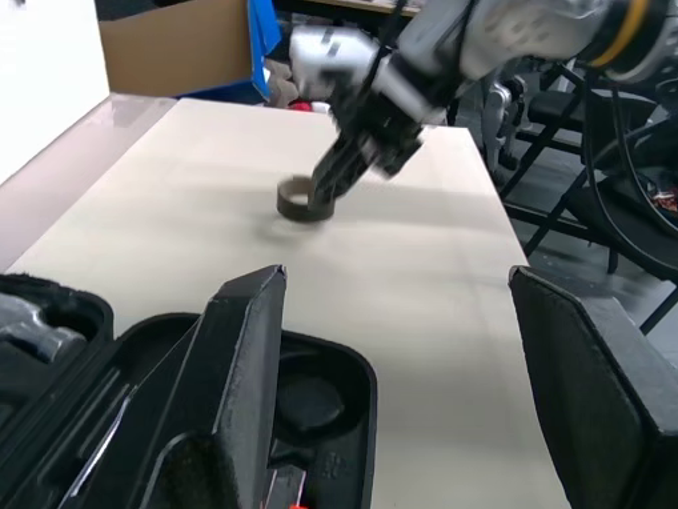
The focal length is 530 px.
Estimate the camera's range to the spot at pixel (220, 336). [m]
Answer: 0.071
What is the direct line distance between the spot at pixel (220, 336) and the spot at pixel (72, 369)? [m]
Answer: 0.213
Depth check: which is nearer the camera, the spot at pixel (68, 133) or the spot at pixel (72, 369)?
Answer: spot at pixel (72, 369)
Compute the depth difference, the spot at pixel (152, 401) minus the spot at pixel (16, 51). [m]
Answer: -0.403
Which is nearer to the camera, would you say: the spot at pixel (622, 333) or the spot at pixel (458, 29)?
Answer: spot at pixel (622, 333)
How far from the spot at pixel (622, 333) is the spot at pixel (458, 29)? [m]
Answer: 0.276
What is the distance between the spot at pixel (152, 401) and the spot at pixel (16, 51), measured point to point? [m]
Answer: 0.519
